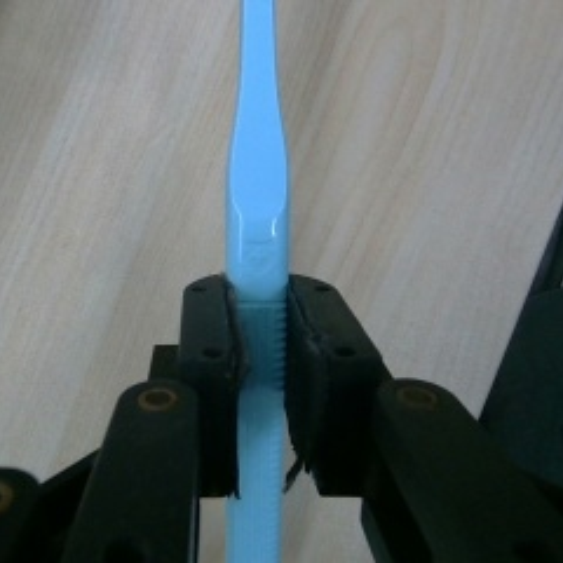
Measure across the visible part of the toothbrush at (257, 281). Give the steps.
True span ≈ 1.0 cm
Endpoints: (231, 281), (287, 281)
Apparent span = 287 − 231 = 56 px
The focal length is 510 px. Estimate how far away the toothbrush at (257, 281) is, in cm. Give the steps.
Depth = focal length × true span / apparent span = 510 × 1.0 / 56 = 9.1 cm
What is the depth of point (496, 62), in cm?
15.0
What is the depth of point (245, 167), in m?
0.09
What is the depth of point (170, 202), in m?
0.15
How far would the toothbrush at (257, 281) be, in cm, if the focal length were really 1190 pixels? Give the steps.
Depth = focal length × true span / apparent span = 1190 × 1.0 / 56 = 21.2 cm
